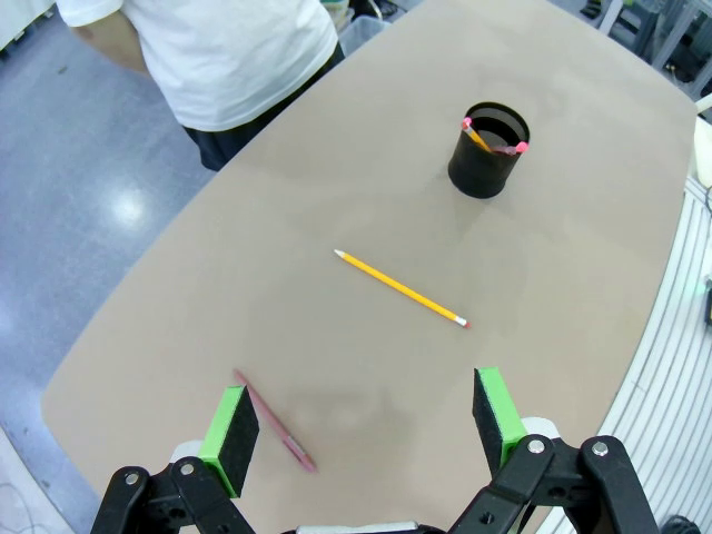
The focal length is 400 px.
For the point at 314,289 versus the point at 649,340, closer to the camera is the point at 314,289.
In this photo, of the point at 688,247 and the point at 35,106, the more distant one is the point at 35,106.
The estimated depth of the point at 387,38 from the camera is 622 millimetres.
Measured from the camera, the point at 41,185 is 1683 millimetres away.
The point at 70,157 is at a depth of 1730 millimetres.
